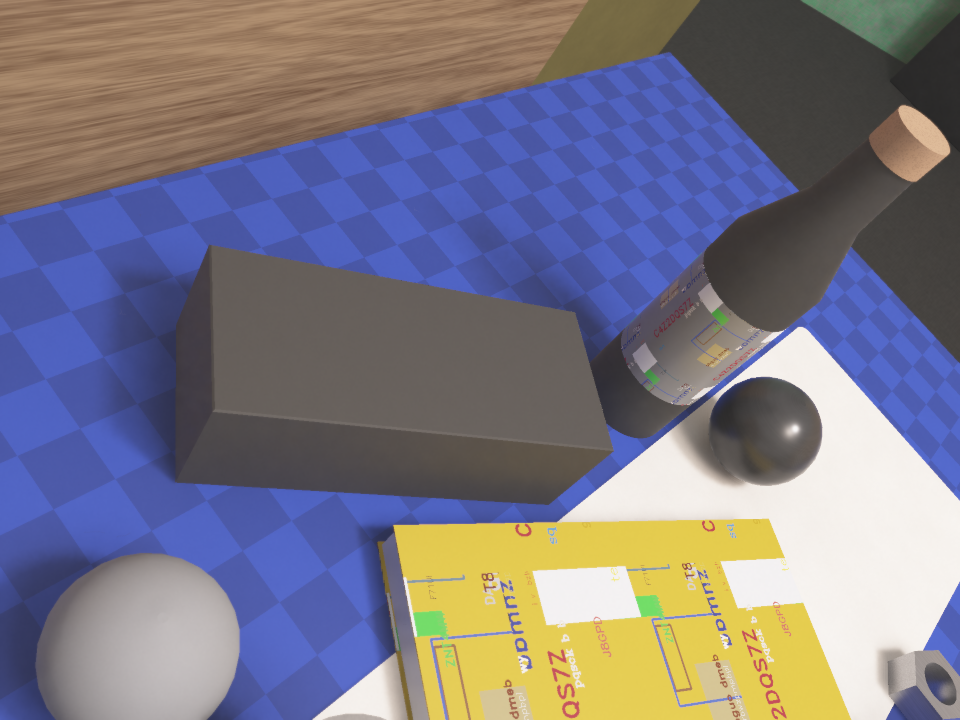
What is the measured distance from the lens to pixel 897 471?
66.4cm

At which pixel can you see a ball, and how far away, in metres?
[765, 431], 0.527 metres

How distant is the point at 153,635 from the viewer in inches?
11.53

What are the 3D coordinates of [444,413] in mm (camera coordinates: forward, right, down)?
(406, -16, 24)

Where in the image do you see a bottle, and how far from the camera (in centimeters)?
(755, 280), 45.1 centimeters

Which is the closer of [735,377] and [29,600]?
[29,600]

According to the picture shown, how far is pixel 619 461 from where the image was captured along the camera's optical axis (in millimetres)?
534

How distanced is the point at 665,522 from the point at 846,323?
1.129 feet

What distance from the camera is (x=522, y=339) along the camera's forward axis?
45.7 cm

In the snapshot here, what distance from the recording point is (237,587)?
0.384 metres

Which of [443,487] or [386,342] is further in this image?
[443,487]

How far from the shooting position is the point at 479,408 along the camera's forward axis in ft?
1.371

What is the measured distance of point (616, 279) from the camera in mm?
631

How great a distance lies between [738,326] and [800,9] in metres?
2.893

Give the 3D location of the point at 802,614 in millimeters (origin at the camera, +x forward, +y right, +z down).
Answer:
(506, 179, 141)

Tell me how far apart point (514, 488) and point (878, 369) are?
1.343 feet

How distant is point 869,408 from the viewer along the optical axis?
692mm

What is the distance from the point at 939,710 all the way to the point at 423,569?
1.056 feet

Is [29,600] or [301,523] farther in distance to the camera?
[301,523]
